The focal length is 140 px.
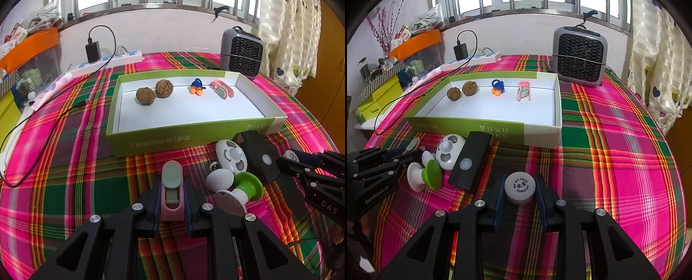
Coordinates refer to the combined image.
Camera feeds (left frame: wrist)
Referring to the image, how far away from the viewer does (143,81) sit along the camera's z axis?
22.5 centimetres

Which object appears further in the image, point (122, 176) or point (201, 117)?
point (201, 117)

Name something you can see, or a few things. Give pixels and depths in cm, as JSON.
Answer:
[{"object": "pink clip", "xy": [171, 192], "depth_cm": 10.1}, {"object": "plaid tablecloth", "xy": [69, 183], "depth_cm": 11.8}]

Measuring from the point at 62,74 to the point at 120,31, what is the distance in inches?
11.36

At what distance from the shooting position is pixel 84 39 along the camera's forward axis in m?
0.36

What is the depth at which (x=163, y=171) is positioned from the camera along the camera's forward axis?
4.40 inches

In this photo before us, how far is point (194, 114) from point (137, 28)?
48.4cm

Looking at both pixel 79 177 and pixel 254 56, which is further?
pixel 254 56

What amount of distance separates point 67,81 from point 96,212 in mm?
362

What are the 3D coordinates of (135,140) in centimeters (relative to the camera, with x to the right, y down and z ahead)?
(-3.4, 0.1, 12.7)

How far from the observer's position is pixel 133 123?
177 mm

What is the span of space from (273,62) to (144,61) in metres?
0.70

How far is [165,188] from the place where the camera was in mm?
103

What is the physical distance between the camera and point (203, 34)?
47.5cm

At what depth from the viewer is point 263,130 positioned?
16.3cm

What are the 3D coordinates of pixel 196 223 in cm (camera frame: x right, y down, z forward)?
(1.4, 4.7, 6.7)

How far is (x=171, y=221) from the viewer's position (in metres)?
0.10

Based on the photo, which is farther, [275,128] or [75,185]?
[275,128]
